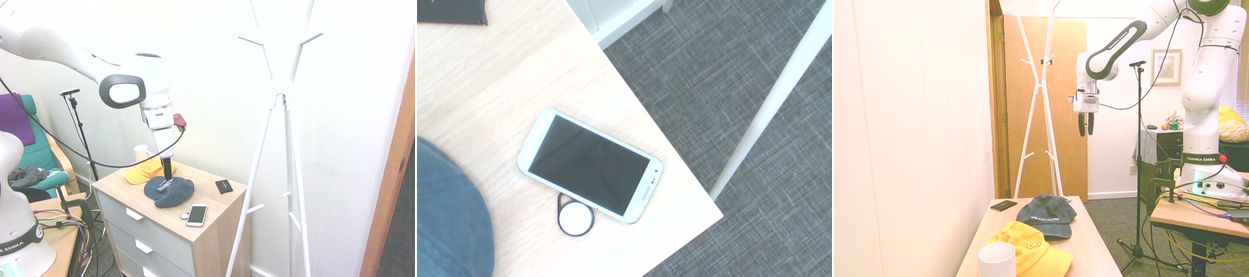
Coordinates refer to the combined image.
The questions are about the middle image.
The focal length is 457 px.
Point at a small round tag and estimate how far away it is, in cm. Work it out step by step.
Position in the image: (576, 218)
Opposite edges: (557, 210), (591, 227)
Size in pixels = √((591 - 557)² + (227 - 210)²) = 38 px
Actual size ≈ 3.7 cm
Distance from the camera = focal length · actual size / size in pixels = 457 · 3.7 / 38 = 44.5 cm
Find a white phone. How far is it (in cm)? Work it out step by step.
Position in the image: (591, 166)
Opposite edges: (527, 136), (651, 195)
Size in pixels = √((651 - 527)² + (195 - 136)²) = 137 px
Actual size ≈ 12.9 cm
Distance from the camera = focal length · actual size / size in pixels = 457 · 12.9 / 137 = 43.0 cm
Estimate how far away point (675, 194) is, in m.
0.439
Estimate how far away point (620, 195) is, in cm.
43.2
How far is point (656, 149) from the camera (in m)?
0.440
